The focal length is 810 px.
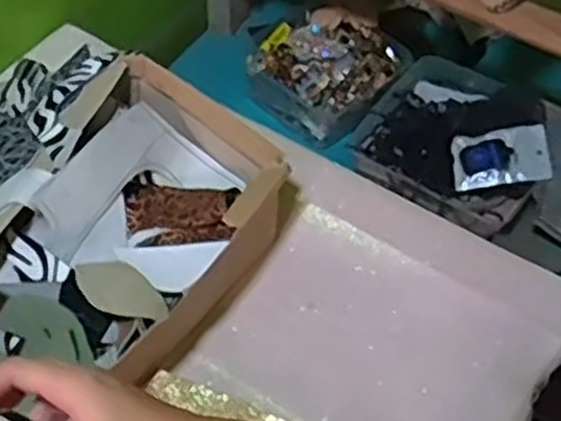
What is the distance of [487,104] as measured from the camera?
968 millimetres

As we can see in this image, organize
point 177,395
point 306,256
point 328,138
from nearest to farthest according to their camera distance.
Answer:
1. point 177,395
2. point 306,256
3. point 328,138

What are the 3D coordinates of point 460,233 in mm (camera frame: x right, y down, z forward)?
(165, 22, 756)

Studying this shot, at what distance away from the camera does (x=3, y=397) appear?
0.41m

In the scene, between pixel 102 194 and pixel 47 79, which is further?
pixel 47 79

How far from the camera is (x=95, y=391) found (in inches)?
15.83

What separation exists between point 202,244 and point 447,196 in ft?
1.06

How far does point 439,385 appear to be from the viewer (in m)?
0.69

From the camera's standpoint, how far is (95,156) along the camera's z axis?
2.228 ft

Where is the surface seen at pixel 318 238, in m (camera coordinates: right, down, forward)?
(0.035, 0.026, 0.746)

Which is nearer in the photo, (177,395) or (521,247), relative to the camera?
(177,395)

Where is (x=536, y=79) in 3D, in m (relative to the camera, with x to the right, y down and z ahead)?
(0.339, -0.173, 1.105)

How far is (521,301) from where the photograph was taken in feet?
2.33

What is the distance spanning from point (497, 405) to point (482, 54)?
585 mm

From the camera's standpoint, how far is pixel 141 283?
66.3 centimetres

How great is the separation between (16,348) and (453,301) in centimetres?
37.3

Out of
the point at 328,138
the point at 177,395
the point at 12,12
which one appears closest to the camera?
the point at 177,395

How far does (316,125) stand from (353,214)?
24.3 cm

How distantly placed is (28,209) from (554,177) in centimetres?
54.8

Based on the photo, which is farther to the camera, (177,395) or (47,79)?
(47,79)

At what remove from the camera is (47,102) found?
0.74 m

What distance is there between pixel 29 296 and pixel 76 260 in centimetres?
5.0

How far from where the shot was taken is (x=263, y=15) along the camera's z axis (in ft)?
3.73
